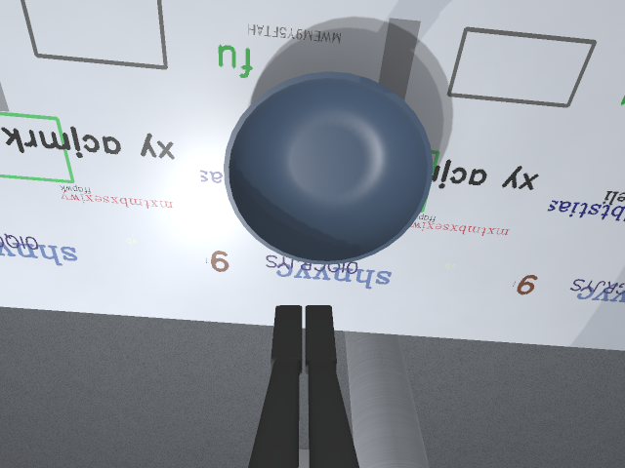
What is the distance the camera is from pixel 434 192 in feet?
0.918

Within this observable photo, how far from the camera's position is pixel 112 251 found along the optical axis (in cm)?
30.9

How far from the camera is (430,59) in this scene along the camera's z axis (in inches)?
9.23

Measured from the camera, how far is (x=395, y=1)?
219 mm

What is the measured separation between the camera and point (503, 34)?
227 mm

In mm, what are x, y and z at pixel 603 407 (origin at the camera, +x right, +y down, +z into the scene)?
(1217, 726, 1690)

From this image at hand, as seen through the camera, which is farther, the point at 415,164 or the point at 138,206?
the point at 138,206

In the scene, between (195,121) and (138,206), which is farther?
(138,206)

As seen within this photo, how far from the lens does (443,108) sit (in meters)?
0.249

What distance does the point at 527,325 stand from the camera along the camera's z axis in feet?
1.136

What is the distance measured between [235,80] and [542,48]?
178 mm

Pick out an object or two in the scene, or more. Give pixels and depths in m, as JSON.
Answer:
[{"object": "bowl", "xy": [328, 168], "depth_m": 0.267}]

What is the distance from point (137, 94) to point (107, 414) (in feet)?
6.243

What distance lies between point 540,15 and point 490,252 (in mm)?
159

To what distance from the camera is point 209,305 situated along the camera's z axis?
0.337 metres

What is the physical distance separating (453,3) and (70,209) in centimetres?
28.1

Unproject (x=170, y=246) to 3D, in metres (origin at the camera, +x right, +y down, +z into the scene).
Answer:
(-0.108, 0.009, 0.306)

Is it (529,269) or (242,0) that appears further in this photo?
(529,269)
